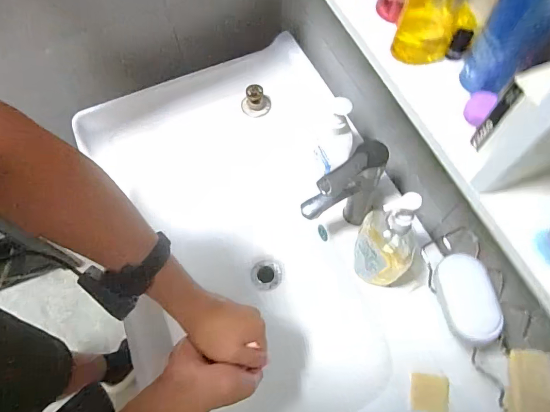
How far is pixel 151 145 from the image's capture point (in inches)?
30.68

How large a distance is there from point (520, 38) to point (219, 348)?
16.14 inches

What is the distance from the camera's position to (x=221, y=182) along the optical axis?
2.641 ft

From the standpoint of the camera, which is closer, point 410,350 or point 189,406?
point 189,406

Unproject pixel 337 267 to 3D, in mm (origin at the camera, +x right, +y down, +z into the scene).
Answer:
(119, 117, 723)

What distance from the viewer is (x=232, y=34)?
2.695ft

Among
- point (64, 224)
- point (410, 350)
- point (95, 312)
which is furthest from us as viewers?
point (95, 312)

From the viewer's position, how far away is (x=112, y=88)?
0.851 meters

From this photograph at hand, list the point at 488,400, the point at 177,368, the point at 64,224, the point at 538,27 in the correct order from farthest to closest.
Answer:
the point at 488,400 > the point at 177,368 > the point at 64,224 > the point at 538,27

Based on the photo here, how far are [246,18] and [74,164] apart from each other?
579 mm

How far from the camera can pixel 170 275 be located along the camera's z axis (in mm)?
445

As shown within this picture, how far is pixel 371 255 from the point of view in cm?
52.9

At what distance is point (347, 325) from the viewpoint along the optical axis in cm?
65.4

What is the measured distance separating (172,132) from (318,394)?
0.560m

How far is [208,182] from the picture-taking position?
0.804 metres

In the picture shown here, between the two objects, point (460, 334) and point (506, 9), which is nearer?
point (506, 9)

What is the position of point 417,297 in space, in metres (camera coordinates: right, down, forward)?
(0.234, 0.151, 0.625)

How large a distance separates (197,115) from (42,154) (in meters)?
0.478

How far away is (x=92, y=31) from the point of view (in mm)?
761

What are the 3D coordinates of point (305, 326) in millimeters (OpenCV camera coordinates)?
(54, 215, 679)

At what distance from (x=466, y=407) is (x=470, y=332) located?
0.537ft

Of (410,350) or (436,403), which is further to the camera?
(410,350)

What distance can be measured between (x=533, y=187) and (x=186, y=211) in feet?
2.093
